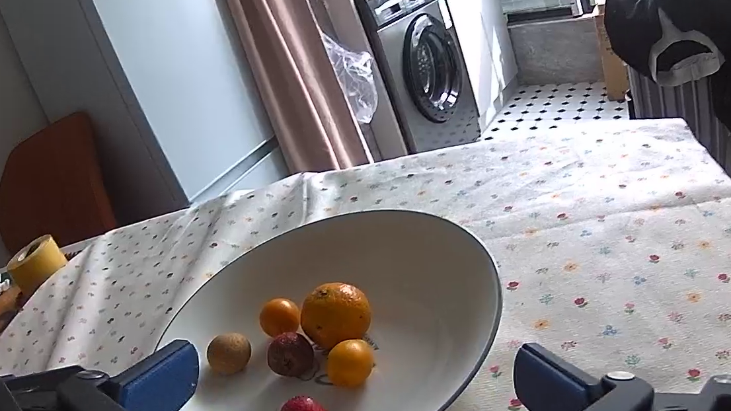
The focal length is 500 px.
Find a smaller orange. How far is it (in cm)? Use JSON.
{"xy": [348, 367], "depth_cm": 24.6}
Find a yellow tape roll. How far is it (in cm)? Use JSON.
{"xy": [40, 260], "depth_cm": 53.9}
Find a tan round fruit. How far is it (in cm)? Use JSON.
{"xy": [231, 349], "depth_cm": 28.6}
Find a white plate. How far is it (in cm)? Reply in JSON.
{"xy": [429, 281], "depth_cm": 28.8}
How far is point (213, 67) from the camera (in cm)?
112.8
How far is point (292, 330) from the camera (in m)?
0.300
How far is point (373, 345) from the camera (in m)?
0.277
